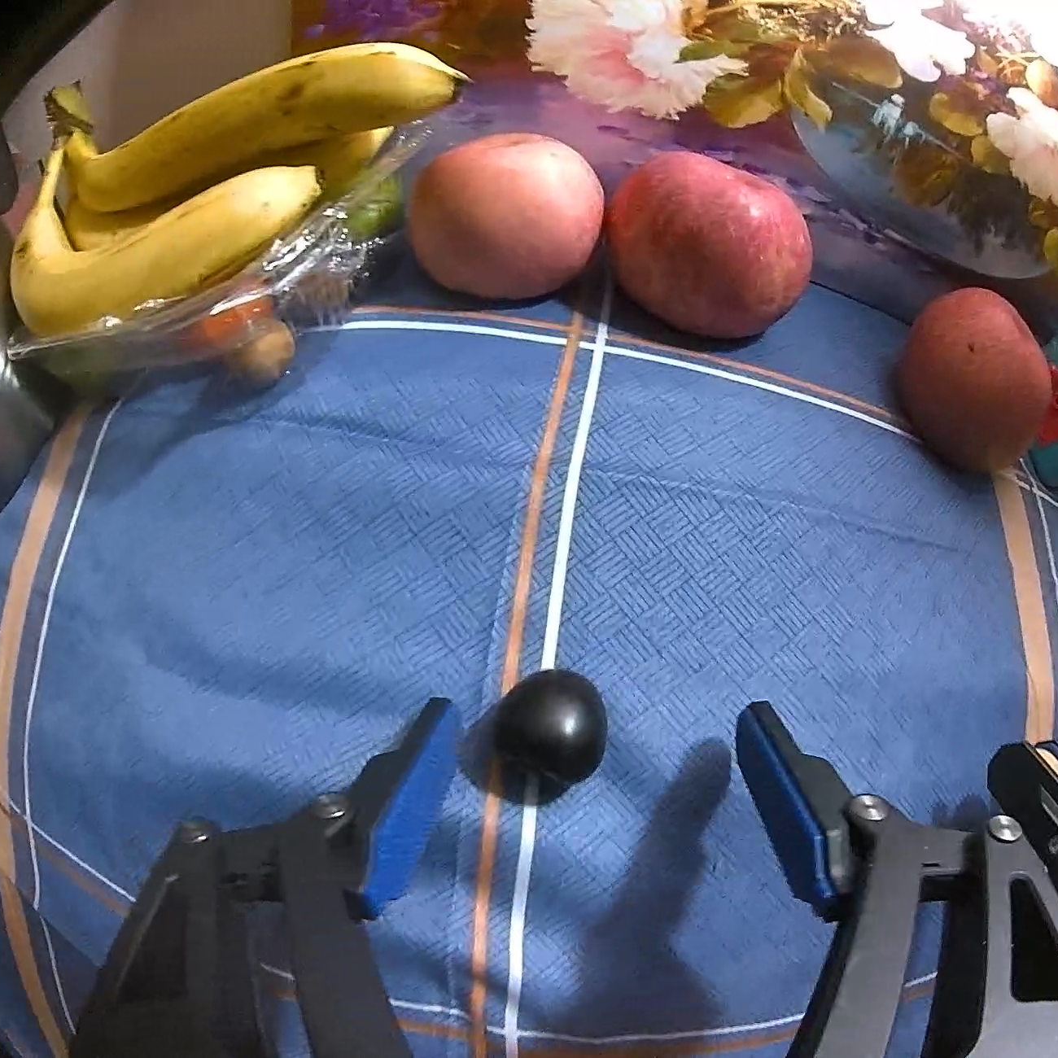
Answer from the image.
1. If the blue striped cloth at pixel <343, 530> were nudged away from the picture's centre line, which way would it travel, left or right?
A. left
B. right
A
2. To protect a centred gripper from the darker apple, on which side should a bumper pad go, right or left?
A. left
B. right
B
3. If a scanner read this picture from top to bottom, which of the darker apple or the small black round fruit at pixel <552, 735> would get scanned last?
A. the small black round fruit
B. the darker apple
A
4. If motion from the darker apple's position to the small black round fruit at pixel <552, 735>'s position continued one more equal step, would it end up to the left or right of the small black round fruit at pixel <552, 735>?
A. left
B. right
A
